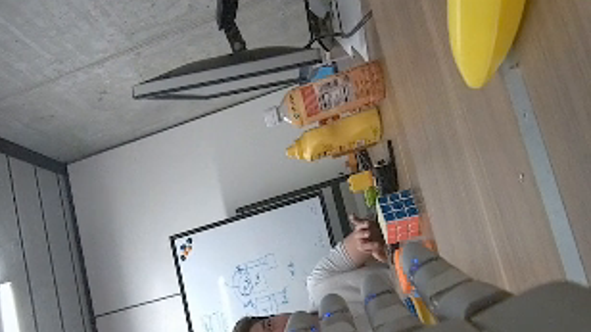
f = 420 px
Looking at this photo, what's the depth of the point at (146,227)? It's roughly 2308 millimetres from the lens.
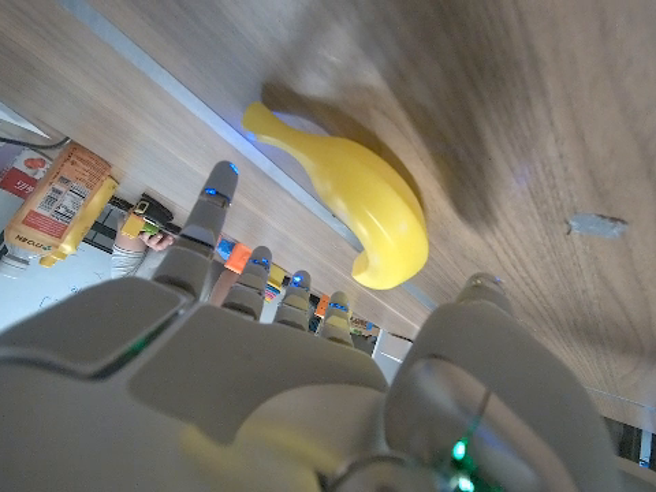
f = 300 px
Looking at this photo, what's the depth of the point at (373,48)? It's roughly 97 millimetres from the lens.
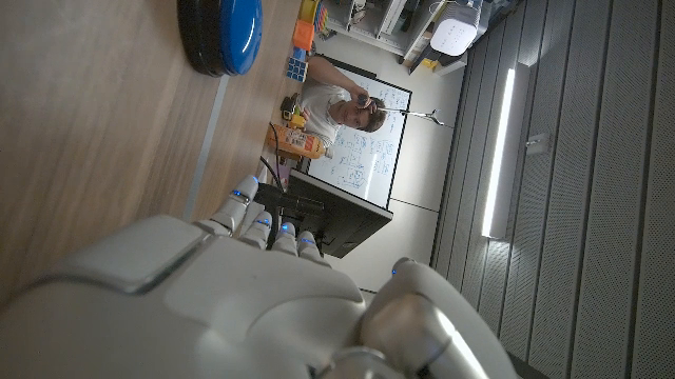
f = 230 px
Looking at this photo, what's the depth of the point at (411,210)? It's roughly 2342 millimetres from the lens.
